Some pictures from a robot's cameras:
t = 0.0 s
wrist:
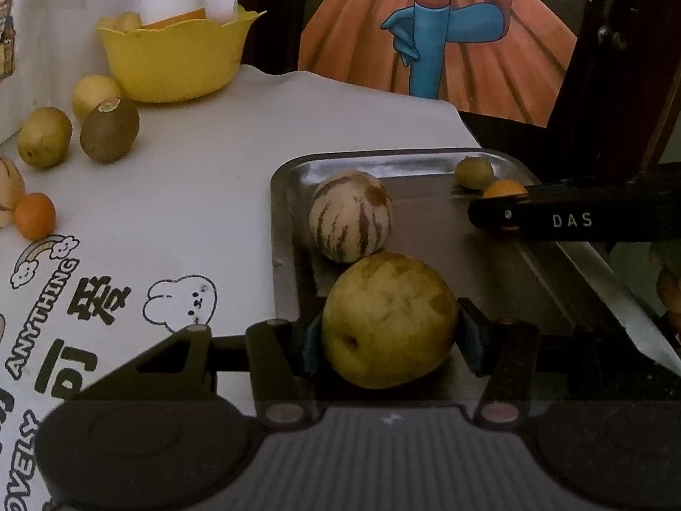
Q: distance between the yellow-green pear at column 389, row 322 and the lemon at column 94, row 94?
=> 14.6in
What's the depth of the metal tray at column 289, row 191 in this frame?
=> 9.6in
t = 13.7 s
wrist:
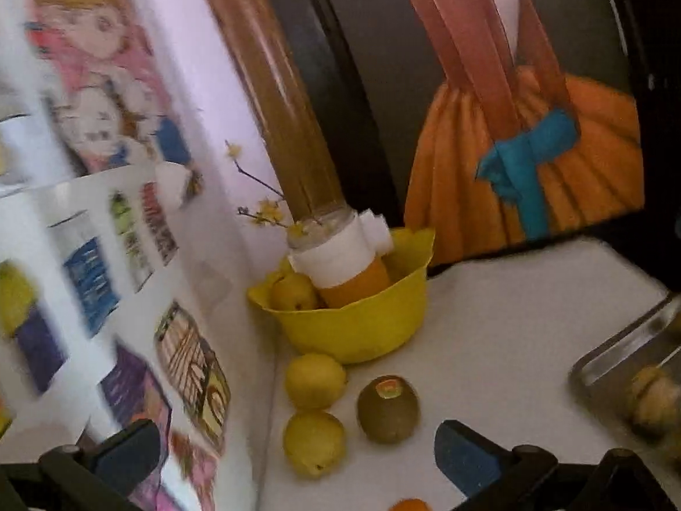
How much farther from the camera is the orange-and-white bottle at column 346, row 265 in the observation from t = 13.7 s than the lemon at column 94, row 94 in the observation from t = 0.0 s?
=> 7.0in
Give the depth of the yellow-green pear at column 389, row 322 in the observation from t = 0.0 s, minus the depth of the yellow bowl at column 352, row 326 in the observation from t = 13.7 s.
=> -12.2in
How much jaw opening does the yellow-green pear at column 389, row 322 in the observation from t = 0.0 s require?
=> 1.8in
